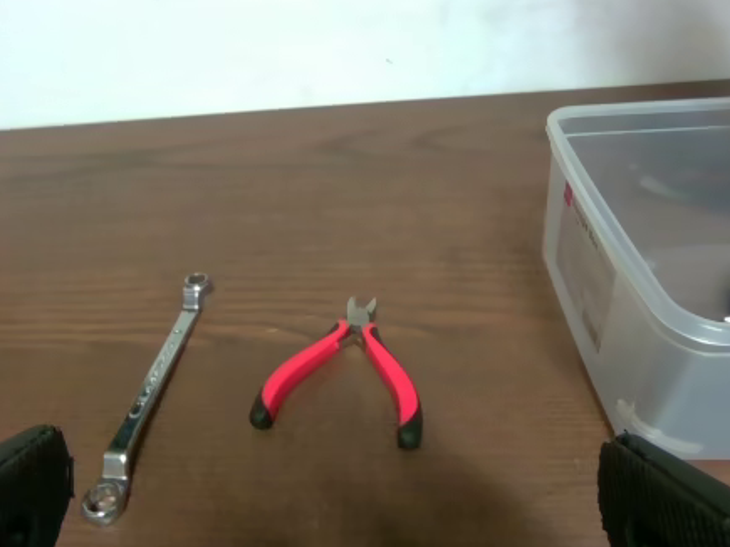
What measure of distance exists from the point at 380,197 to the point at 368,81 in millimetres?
197

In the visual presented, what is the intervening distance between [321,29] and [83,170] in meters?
0.275

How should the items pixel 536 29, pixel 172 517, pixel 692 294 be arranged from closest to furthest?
pixel 172 517, pixel 692 294, pixel 536 29

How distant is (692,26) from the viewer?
21.86 inches

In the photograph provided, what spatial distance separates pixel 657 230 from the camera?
0.367 metres

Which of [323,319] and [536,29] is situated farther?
[536,29]

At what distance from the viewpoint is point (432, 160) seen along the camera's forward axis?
49.1 centimetres

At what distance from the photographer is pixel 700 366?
205 millimetres

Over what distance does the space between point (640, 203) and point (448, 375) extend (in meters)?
0.170

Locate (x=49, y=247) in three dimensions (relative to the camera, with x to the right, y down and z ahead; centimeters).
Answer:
(-25.0, -2.1, 41.7)

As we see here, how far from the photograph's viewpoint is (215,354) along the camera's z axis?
12.68 inches

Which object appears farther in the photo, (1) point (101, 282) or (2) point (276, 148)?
(2) point (276, 148)

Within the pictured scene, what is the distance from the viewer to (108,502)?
0.250 metres

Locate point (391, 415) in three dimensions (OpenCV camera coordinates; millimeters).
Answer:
(14, 74, 285)

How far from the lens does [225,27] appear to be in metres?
0.543

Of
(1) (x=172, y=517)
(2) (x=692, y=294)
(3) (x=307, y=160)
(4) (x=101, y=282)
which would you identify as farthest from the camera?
(3) (x=307, y=160)

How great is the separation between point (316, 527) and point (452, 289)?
17.4cm

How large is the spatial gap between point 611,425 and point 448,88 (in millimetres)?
420

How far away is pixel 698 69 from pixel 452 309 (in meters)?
0.448

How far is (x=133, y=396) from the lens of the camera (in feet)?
0.985

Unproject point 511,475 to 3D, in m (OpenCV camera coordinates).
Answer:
(0.067, 0.094, 0.256)

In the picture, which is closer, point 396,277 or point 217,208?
point 396,277

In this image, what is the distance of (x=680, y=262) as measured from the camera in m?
0.363
